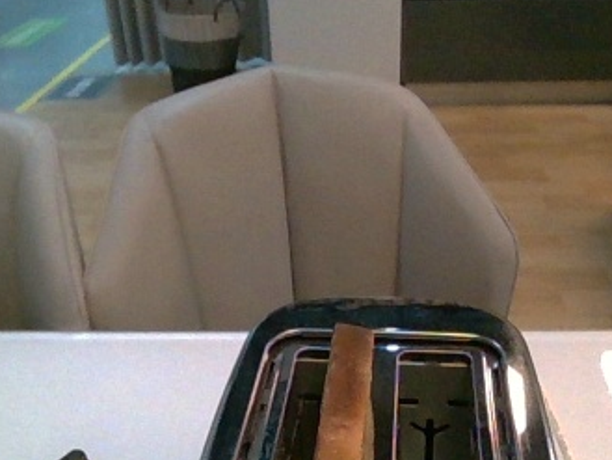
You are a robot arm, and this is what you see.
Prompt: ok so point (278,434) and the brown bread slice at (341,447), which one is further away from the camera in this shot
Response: Point (278,434), I'd say.

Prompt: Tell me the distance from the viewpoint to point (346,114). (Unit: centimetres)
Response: Estimated at 89.9 centimetres.

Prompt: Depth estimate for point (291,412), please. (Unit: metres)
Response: I'd say 0.356 metres.

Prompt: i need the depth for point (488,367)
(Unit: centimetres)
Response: Its depth is about 36.4 centimetres.

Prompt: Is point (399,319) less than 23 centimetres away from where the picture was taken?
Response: No.

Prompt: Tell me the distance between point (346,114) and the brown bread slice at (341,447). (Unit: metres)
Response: Around 0.657 metres, point to point.

